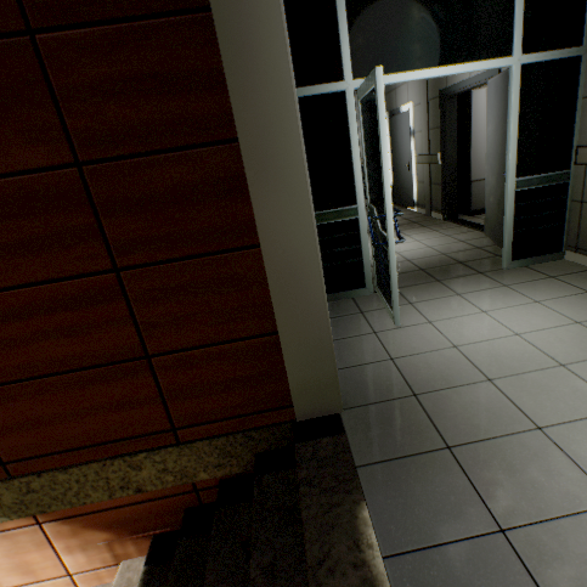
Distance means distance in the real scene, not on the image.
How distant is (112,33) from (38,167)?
2.17ft

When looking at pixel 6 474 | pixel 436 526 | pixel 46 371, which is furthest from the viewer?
pixel 6 474

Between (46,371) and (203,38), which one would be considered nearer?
(203,38)

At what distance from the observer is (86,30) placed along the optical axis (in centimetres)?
175

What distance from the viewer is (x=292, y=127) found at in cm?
187

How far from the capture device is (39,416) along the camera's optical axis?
89.6 inches

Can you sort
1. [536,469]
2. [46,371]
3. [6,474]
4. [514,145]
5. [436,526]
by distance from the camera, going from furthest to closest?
1. [514,145]
2. [6,474]
3. [46,371]
4. [536,469]
5. [436,526]

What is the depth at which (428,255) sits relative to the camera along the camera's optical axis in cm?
530

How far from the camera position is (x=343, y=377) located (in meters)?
2.75

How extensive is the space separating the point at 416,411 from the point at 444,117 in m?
6.15

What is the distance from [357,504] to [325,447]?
427mm

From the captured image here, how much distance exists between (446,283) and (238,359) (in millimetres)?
2814

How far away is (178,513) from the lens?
2.56m

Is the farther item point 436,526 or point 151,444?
point 151,444

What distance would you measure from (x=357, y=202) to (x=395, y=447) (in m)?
2.62

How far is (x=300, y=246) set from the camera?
203 cm

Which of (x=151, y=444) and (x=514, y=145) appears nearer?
(x=151, y=444)

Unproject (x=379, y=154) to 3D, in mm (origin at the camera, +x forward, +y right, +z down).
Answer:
(3091, 688, -1075)

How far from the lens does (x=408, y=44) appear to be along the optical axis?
11.8 ft

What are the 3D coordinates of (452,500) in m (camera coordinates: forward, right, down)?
(1.62, 0.71, 0.92)

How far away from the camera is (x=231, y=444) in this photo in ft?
7.82

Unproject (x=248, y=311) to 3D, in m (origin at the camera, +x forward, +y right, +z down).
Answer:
(2.16, -0.24, 0.11)

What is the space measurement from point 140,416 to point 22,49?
5.97ft
